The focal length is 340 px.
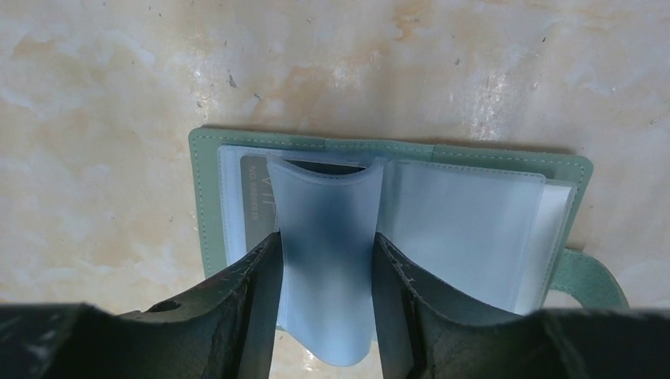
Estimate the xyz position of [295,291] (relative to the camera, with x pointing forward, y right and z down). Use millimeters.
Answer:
(144, -17, 42)

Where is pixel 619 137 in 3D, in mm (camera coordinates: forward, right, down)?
(128, 108, -20)

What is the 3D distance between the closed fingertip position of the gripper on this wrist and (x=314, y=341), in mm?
46

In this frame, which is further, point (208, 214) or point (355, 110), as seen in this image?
point (208, 214)

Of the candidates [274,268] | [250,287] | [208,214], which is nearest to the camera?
[250,287]

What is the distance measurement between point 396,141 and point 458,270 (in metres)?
0.064

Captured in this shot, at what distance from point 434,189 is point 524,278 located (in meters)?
0.058

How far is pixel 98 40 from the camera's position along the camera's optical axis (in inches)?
5.40

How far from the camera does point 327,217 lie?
0.412ft

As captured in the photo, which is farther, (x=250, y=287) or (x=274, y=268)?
(x=274, y=268)

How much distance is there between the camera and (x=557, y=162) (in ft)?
0.435

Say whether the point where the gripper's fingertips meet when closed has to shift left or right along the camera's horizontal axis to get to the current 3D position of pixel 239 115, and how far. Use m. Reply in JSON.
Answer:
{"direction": "left", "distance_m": 0.036}

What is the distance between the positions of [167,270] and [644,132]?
0.220 metres

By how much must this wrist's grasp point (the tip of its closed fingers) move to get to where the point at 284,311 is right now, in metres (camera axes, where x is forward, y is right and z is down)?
(0.007, -0.019, 0.034)

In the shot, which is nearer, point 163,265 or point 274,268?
point 274,268

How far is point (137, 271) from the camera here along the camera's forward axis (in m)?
0.182

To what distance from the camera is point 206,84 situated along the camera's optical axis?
0.455 feet

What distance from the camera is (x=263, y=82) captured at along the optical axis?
136mm

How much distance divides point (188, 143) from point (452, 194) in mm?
114

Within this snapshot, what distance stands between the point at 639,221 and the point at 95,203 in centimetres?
24.6

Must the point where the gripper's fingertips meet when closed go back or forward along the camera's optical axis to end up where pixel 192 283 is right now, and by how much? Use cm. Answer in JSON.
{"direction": "forward", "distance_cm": 3.1}

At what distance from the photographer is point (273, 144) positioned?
0.144m

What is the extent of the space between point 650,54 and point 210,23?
158 mm

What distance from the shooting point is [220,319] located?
0.064 meters

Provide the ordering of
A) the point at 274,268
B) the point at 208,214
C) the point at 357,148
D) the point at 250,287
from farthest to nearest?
the point at 208,214, the point at 357,148, the point at 274,268, the point at 250,287

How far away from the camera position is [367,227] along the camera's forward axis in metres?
0.131

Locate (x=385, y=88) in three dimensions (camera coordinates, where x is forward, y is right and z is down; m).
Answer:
(0.131, 0.019, -0.040)
